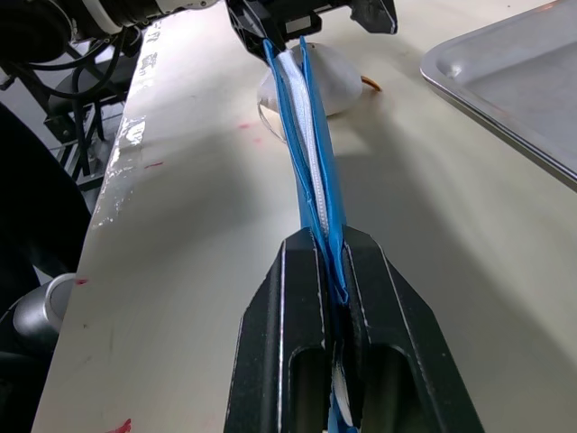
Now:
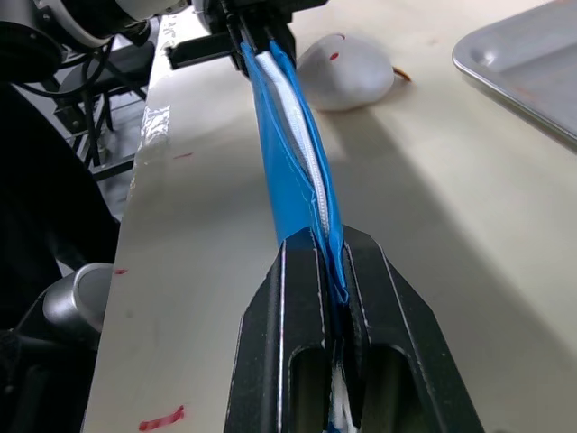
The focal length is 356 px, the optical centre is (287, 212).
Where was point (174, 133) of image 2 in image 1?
[148, 143]
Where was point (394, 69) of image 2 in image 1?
[363, 78]
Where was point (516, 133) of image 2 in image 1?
[478, 143]
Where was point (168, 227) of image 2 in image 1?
[133, 237]
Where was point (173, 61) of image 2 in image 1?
moved
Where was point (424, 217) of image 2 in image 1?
[383, 226]
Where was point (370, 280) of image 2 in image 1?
on the gripper
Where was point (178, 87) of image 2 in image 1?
[157, 97]
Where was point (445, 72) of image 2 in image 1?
[415, 83]
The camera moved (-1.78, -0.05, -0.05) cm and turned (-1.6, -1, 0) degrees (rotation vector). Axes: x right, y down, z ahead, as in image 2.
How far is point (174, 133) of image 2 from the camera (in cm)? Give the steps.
Same point in image 1: (148, 143)
Lens distortion: small
With the camera's turn undone = (148, 143) rotated by (1.6, 1, 0) degrees = (154, 133)
Parallax in x = 154 − 174 = -20 px
Pixels from centre = 154 − 287 = -133 px
Depth = (focal length × move right − pixels from centre × move ahead) ÷ parallax = (356 × (-1.78) − (-133) × (-0.05)) ÷ (-20) = (-633.68 − 6.65) ÷ (-20) = -640.33 ÷ (-20) = 32.0 cm
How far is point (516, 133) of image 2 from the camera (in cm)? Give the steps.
Same point in image 1: (478, 143)
Lens distortion: small
With the camera's turn undone = (478, 143) rotated by (1.6, 1, 0) degrees = (487, 132)
Parallax in x = 487 − 516 = -29 px
Pixels from centre = 487 − 287 = 200 px
Depth = (focal length × move right − pixels from centre × move ahead) ÷ parallax = (356 × (-1.78) − 200 × (-0.05)) ÷ (-29) = (-633.68 − (-10)) ÷ (-29) = -623.68 ÷ (-29) = 21.5 cm
